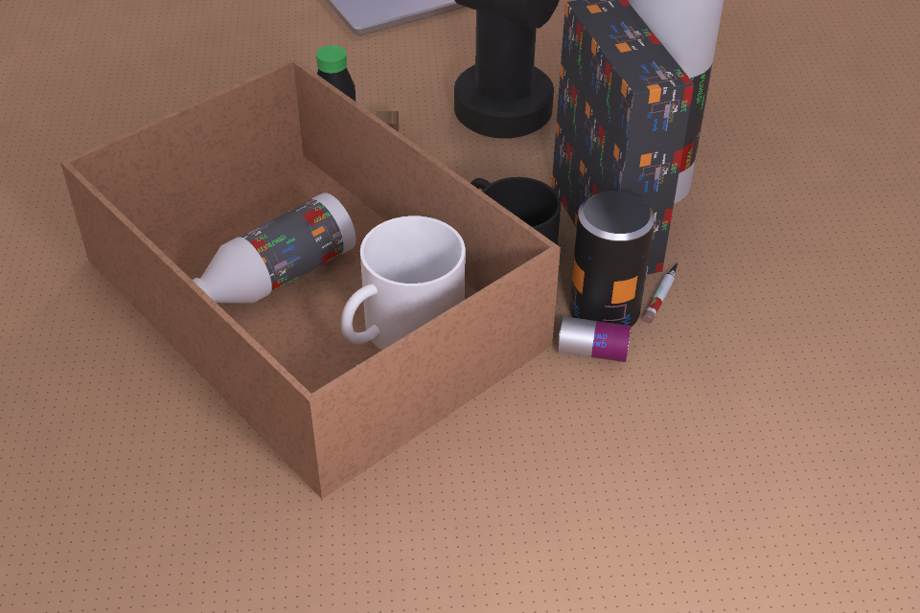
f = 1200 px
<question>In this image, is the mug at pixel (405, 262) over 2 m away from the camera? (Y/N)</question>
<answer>N</answer>
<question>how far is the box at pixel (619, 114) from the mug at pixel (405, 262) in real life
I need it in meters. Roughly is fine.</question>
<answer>roughly 0.24 m</answer>
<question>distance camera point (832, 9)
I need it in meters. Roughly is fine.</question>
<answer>roughly 1.51 m</answer>
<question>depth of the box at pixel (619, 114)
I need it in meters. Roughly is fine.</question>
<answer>roughly 1.04 m</answer>
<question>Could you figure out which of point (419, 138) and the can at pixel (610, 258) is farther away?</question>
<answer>point (419, 138)</answer>
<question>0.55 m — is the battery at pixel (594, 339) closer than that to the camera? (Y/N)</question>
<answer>N</answer>
